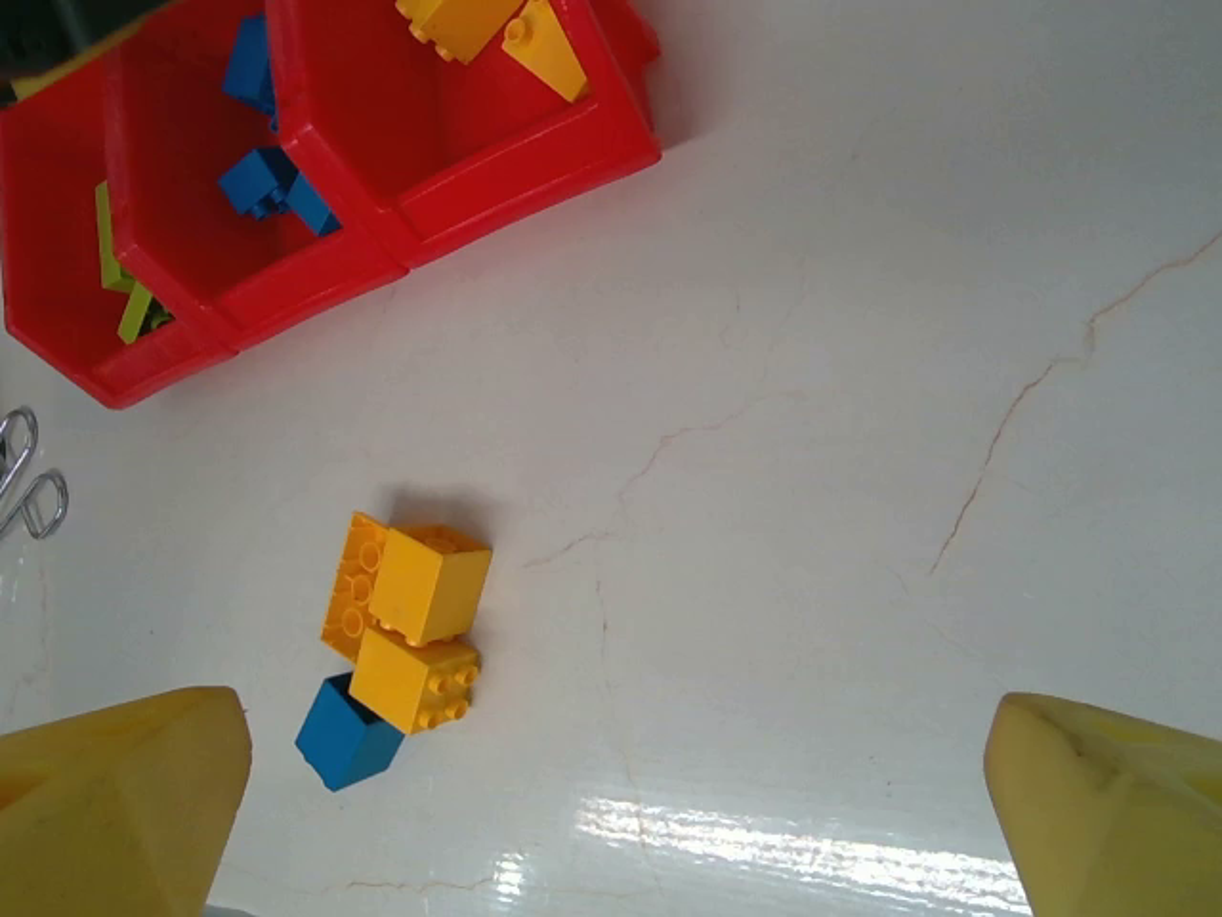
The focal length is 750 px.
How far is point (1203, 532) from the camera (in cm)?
20.0
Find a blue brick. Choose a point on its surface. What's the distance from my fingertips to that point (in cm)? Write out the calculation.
Where the fingertips would meet: pixel (618, 726), depth ≈ 9.4 cm
Blue brick: pixel (346, 740), depth ≈ 31.9 cm
Forward = object depth − fingertip depth = 31.9 − 9.4 = 22.5 cm
Right of the fingertips ≈ -11.3 cm
Down from the fingertips ≈ 8.7 cm
Straight-line distance = √(forward² + right² + down²) = √(22.5² + (-11.3)² + 8.7²) = 26.6 cm
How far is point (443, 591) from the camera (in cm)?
30.3
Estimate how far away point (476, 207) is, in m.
0.29
